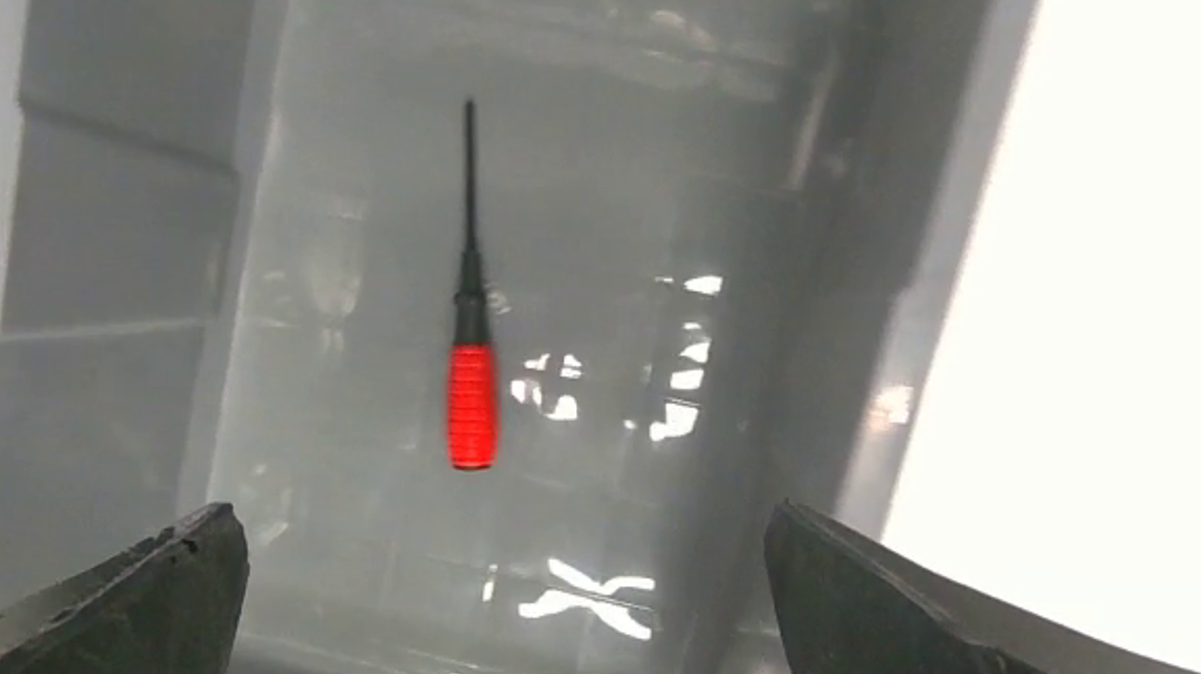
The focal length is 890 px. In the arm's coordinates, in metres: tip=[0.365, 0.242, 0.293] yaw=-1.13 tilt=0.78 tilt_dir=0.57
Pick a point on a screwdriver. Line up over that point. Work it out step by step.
Screwdriver: at (469, 373)
Where the gripper would land: (581, 389)
Error right in the picture ≈ -0.049 m
Error up in the picture ≈ 0.008 m
Picture right, in the arm's axes = (cos(yaw), sin(yaw)) = (cos(-1.13), sin(-1.13)) = (0.427, -0.904)
Picture up, in the arm's axes = (-sin(yaw), cos(yaw)) = (0.904, 0.427)
Move = error right × picture right + error up × picture up = -0.049 × (0.427, -0.904) + 0.008 × (0.904, 0.427) = (-0.014, 0.048) m
Target = tip + move = (0.365, 0.242) + (-0.014, 0.048) = (0.351, 0.290) m
Length of the move = √((-0.014)² + 0.048²) = 0.050 m
Lined up before moving (within 0.02 m)? 0.050 ≥ 0.02, so no
